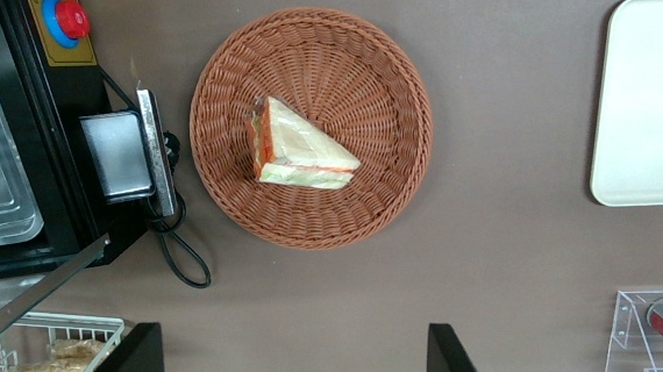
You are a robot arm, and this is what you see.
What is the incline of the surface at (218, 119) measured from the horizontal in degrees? 57 degrees
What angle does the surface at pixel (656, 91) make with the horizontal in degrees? 0 degrees
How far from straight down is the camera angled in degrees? 16 degrees
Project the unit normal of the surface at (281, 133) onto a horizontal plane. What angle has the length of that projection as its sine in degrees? 72 degrees
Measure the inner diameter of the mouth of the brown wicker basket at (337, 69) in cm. 27.5 centimetres
